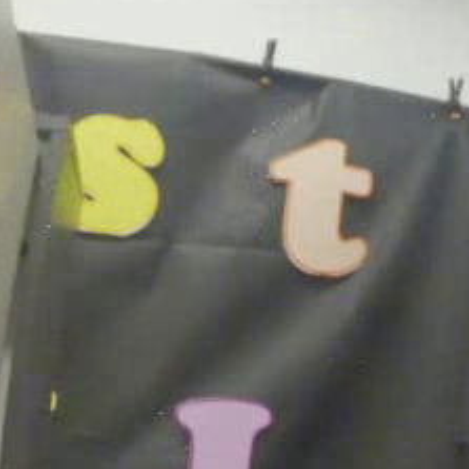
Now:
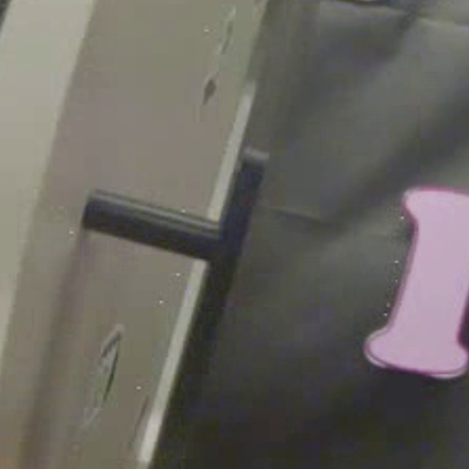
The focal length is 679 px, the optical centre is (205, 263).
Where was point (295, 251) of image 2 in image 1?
[89, 468]
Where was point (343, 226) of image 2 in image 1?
[127, 441]
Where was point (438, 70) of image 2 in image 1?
[194, 290]
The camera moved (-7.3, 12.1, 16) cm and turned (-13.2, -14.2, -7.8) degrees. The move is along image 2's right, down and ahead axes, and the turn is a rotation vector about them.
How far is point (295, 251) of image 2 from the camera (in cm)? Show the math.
Same point in image 1: (89, 468)
Lens distortion: too large to triangulate
Depth by eye: about 89.2 cm
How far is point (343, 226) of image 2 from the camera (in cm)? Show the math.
Same point in image 1: (127, 441)
Lens distortion: too large to triangulate
Depth by eye: about 87.7 cm
